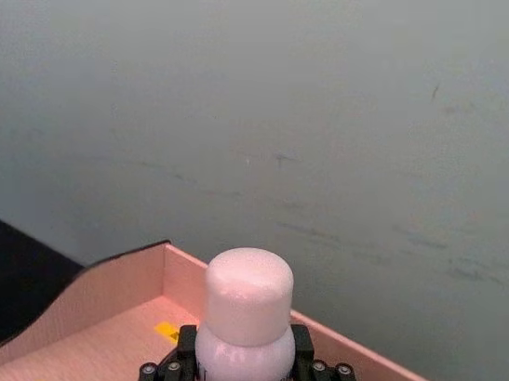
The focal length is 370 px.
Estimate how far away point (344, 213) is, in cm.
30.5
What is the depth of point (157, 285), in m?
0.343
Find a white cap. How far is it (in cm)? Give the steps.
Location: (248, 279)
Edge pixels: (247, 346), (250, 248)
Apparent size = sqrt((250 - 247)^2 + (346 - 248)^2) = 98 px
Physical size: about 3.6 cm
Depth = focal length * physical size / apparent size = 370 * 3.6 / 98 = 13.6 cm
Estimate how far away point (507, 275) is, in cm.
25.1
